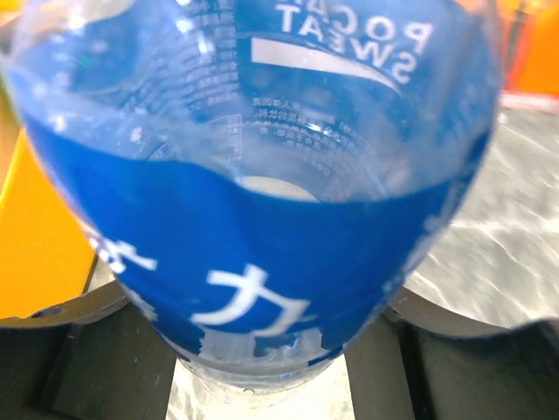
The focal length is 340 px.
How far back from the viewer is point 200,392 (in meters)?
0.30

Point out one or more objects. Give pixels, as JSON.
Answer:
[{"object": "blue label", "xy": [262, 219]}]

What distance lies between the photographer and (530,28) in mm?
245

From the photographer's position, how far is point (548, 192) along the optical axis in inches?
9.62

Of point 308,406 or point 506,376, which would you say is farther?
point 308,406

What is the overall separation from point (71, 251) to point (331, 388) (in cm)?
25.7

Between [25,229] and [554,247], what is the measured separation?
15.32 inches

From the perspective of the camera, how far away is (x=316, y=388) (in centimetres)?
26.8

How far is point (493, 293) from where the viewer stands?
244 mm

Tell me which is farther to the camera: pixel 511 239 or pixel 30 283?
pixel 30 283

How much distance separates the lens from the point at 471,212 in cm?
25.7

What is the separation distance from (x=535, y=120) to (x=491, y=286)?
0.424ft

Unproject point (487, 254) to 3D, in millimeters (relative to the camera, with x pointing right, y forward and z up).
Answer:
(154, 249, -31)

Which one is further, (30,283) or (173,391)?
(173,391)

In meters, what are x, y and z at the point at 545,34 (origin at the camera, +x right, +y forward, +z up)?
(0.190, 0.241, 0.126)

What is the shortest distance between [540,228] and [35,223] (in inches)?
14.97

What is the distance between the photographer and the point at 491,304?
0.24 m

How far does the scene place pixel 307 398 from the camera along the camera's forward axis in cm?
26.9
